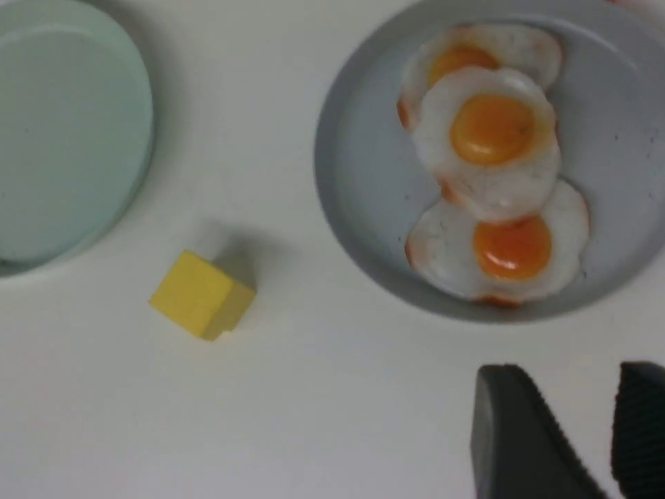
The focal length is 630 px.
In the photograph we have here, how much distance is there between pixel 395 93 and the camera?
35.1cm

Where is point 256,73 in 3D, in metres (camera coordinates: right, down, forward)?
(-0.046, -0.105, 0.378)

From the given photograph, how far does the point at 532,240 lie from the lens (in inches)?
12.06

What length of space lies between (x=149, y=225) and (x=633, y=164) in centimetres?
26.3

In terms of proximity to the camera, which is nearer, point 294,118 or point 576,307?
point 576,307

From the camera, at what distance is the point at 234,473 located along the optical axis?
324 millimetres

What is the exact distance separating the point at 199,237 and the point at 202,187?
0.030 metres

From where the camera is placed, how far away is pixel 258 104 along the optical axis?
37.3 centimetres

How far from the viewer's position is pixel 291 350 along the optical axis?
33.3 cm

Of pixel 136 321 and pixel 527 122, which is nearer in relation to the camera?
pixel 527 122

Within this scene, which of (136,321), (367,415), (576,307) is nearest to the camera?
(576,307)

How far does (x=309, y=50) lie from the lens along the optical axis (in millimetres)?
375

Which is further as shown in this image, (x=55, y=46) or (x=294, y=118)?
(x=55, y=46)

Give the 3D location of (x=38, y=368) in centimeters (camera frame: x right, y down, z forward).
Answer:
(-17.1, 6.9, 36.2)

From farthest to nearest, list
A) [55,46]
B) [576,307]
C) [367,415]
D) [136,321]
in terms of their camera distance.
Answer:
[55,46] > [136,321] > [367,415] > [576,307]

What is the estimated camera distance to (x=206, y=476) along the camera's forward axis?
1.071ft

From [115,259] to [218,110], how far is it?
0.108 meters

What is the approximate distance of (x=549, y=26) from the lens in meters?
0.340

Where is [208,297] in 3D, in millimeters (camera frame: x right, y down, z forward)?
(-62, 24, 313)

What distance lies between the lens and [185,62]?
0.391 meters

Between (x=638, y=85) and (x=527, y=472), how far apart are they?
30.0cm

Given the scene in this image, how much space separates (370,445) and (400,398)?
28mm

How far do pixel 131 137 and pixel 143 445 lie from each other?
181 millimetres
